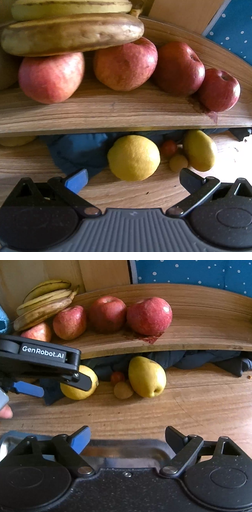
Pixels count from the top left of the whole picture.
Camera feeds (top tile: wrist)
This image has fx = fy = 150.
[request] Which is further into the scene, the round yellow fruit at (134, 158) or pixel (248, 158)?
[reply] pixel (248, 158)
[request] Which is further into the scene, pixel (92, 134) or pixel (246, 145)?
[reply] pixel (246, 145)
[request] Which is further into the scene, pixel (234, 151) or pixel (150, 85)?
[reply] pixel (234, 151)
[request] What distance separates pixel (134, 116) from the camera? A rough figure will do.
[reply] 149 millimetres
